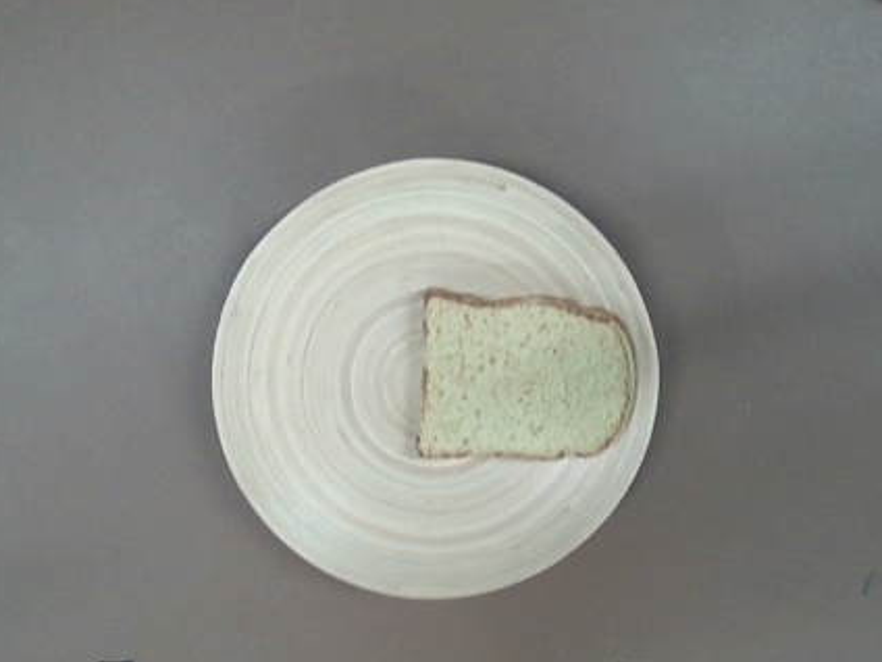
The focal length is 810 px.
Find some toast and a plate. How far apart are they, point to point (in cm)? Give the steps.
Toast: at (525, 375), depth ≈ 55.1 cm
Plate: at (319, 402), depth ≈ 57.4 cm
Gap across the image ≈ 14.4 cm
Depth gap = 57.4 − 55.1 = 2.3 cm
Total distance = √(gap across the image² + depth gap²) = √(14.4² + 2.3²) = 14.6 cm
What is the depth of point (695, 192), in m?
0.57
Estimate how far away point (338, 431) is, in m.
0.58
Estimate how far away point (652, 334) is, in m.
0.54
